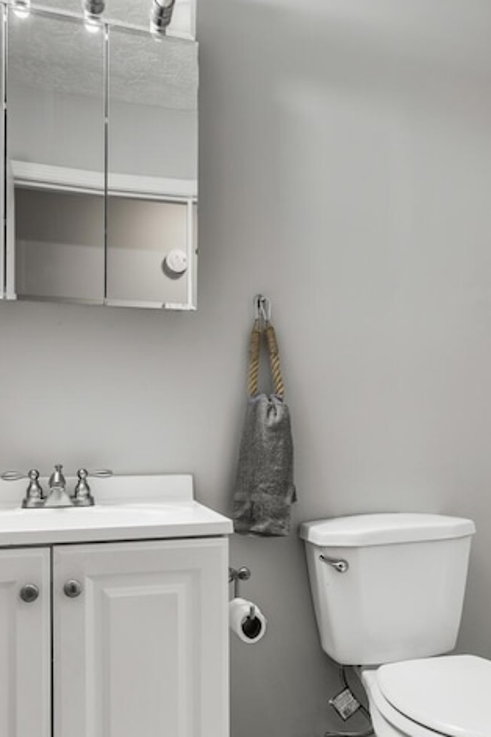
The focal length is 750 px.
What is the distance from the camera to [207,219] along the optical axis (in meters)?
1.89

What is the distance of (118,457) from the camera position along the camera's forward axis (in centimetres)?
178

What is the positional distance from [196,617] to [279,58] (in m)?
1.39

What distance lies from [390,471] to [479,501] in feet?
0.95

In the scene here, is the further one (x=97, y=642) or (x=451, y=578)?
(x=451, y=578)

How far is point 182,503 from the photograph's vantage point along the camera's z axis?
5.72 feet

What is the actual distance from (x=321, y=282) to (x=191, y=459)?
0.56 meters

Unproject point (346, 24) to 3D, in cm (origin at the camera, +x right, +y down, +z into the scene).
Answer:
(27, -89, 204)

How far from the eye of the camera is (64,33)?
176 cm

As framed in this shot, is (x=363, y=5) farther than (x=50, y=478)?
Yes

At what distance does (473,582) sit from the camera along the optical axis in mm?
1993

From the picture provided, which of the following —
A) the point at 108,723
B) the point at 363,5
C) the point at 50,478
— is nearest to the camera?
the point at 108,723

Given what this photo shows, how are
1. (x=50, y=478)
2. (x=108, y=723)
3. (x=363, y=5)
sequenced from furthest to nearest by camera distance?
1. (x=363, y=5)
2. (x=50, y=478)
3. (x=108, y=723)

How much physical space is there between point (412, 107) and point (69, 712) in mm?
1684

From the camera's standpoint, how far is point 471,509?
6.60ft

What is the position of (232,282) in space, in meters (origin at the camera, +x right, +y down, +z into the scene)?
(-0.03, -0.21, 1.89)

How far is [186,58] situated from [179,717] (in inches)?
55.7

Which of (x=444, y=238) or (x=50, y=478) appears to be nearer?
(x=50, y=478)

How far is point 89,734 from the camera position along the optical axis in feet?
4.18

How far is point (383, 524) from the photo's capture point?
1759 mm

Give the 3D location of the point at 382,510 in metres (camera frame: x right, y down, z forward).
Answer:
(0.36, 0.38, 1.94)

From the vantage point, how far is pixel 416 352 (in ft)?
6.59

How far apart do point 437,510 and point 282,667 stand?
58 centimetres
